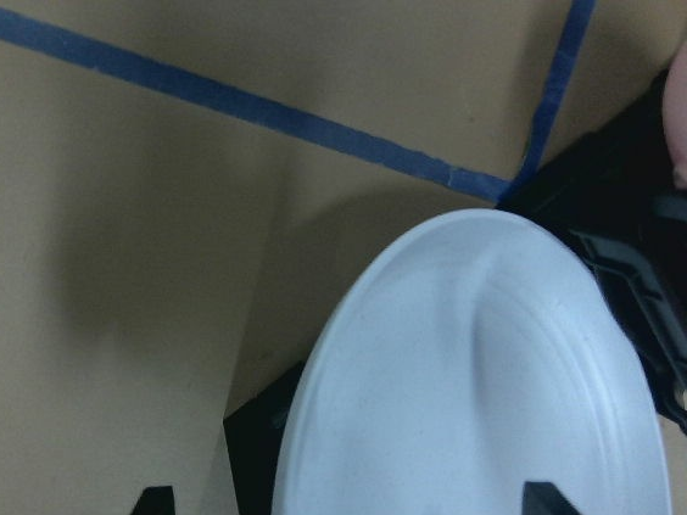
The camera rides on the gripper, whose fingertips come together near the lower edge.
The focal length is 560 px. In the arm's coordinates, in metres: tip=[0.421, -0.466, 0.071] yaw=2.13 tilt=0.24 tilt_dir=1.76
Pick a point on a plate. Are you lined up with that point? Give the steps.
Plate: pixel (474, 371)
Where the gripper would land: (337, 485)
Offset right in the picture ~ 0.062 m
Offset up in the picture ~ 0.018 m
Picture right, in the arm's axes = (cos(yaw), sin(yaw)) = (cos(2.13), sin(2.13)) = (-0.531, 0.848)
Picture up, in the arm's axes = (-sin(yaw), cos(yaw)) = (-0.848, -0.531)
Move = offset right * picture right + offset up * picture up = 0.062 * (-0.531, 0.848) + 0.018 * (-0.848, -0.531) = (-0.048, 0.043) m
Target = tip + move = (0.421, -0.466) + (-0.048, 0.043) = (0.373, -0.423) m
Length of the move = sqrt((-0.048)**2 + 0.043**2) = 0.064 m
Lined up (within 0.02 m)? 0.064 >= 0.02, so no
